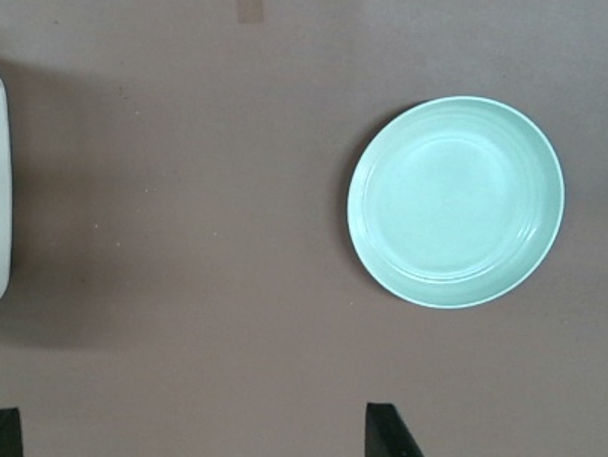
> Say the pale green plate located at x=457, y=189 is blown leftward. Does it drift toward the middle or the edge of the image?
The middle.
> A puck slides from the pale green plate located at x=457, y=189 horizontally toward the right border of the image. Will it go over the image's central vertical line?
No.
